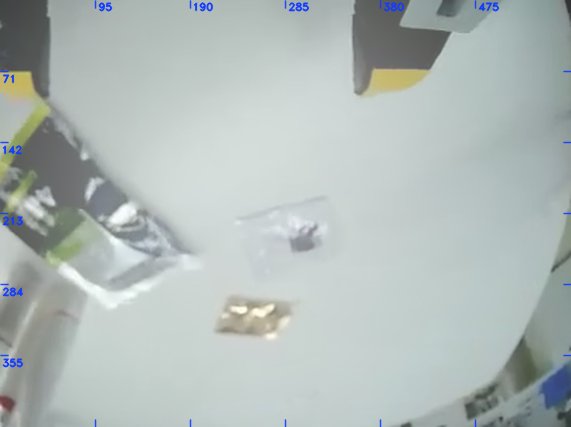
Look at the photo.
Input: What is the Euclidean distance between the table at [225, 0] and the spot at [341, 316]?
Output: 11.0 inches
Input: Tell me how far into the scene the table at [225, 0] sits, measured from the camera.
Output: 4.9 inches
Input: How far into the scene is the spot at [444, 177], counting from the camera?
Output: 8.2 inches
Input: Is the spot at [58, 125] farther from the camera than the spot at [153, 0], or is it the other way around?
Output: the spot at [58, 125]
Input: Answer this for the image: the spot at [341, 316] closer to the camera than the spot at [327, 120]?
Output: no
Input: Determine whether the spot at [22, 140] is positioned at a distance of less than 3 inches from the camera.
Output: no
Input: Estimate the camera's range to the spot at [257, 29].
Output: 5.3 inches
